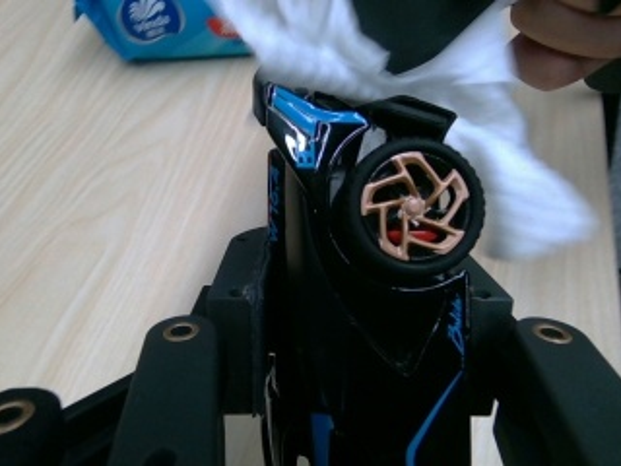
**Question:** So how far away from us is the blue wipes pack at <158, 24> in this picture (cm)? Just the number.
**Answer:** 23.4

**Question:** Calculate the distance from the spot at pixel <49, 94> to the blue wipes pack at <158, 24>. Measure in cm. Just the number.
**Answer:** 8.2

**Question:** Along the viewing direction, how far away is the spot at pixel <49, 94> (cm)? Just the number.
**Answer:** 25.1

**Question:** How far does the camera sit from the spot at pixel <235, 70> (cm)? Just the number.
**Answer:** 26.2

